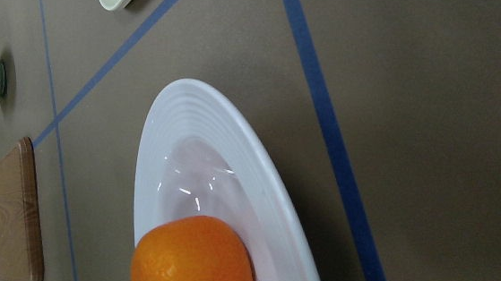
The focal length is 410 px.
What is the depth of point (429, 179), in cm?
15.7
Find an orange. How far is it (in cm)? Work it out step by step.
Pixel: (191, 261)
Endpoints: (132, 262), (250, 262)
Apparent size = 250 - 132 = 118 px
Physical size ~ 5.5 cm
Distance = focal length * physical size / apparent size = 410 * 5.5 / 118 = 19.1 cm
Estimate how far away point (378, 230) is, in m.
0.173
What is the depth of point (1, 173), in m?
0.731
